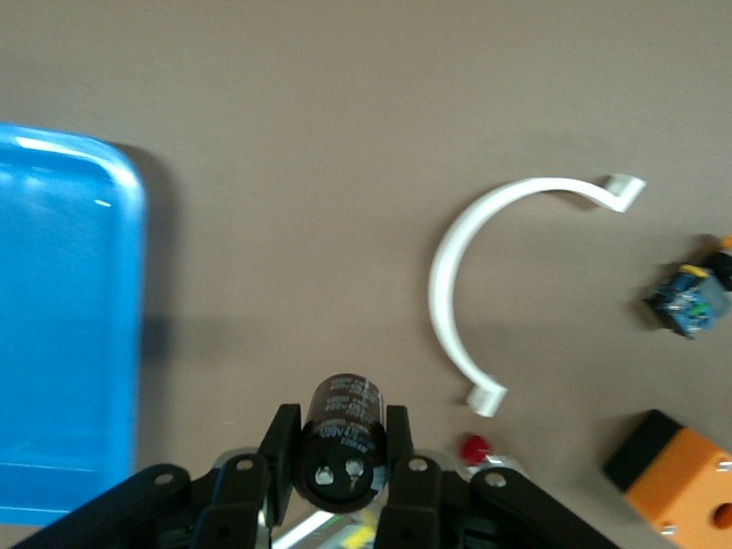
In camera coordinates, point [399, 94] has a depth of thirty centimetres.
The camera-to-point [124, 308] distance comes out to twenty-eight centimetres.
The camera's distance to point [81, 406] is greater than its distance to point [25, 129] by six centimetres.
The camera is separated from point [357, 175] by thirty centimetres.
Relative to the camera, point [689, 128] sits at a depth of thirty-one centimetres.
